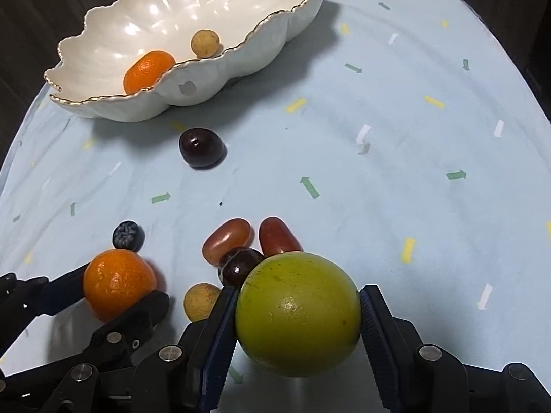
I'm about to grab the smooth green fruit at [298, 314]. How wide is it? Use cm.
4.2 cm

